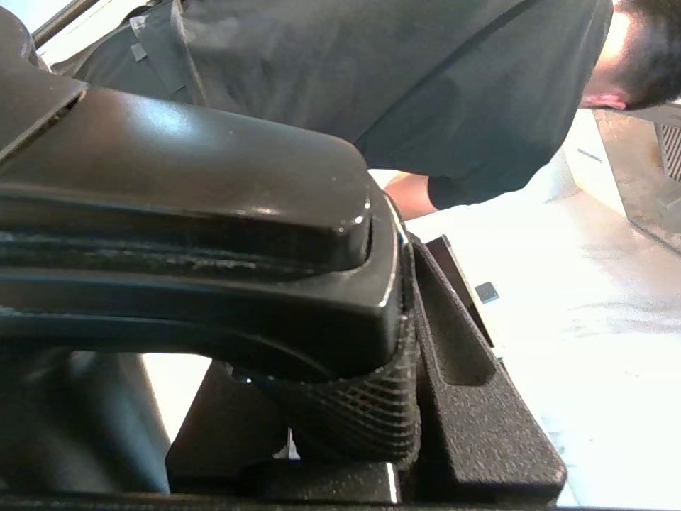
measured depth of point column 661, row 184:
99 cm
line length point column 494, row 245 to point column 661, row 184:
57 cm
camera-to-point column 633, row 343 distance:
97 cm
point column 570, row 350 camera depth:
103 cm
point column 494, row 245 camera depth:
153 cm
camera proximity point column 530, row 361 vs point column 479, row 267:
point column 530, row 361
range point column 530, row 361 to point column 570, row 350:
9 cm
